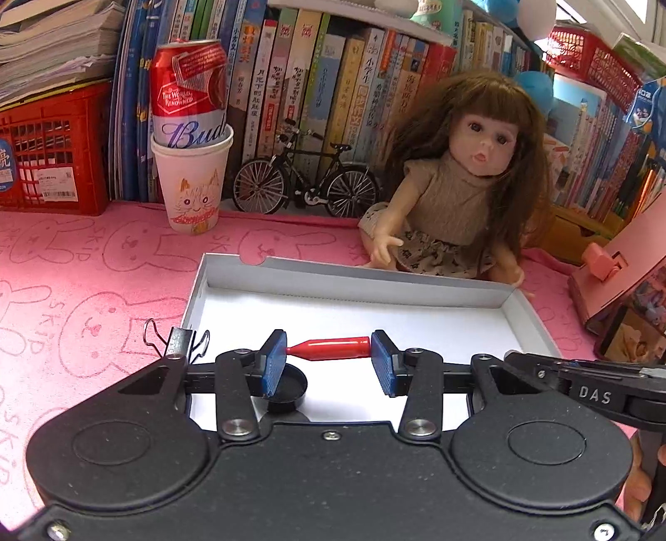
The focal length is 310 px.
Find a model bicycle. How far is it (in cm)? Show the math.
Position in the image: (348, 188)
Edges: (243, 164), (369, 170)
Size in the image = sqrt((369 - 243)^2 + (170 - 164)^2) = 126 px
Real size: about 14.5 cm
Depth = focal length * real size / size in the image = 310 * 14.5 / 126 = 35.7 cm
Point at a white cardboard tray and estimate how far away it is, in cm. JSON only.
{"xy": [456, 318], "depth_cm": 27.1}
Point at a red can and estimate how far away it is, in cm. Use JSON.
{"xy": [188, 72], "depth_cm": 18.2}
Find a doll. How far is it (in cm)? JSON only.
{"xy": [465, 169], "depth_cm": 27.0}
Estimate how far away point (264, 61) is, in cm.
26.8
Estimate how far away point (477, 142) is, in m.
0.24
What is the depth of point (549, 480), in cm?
3.5
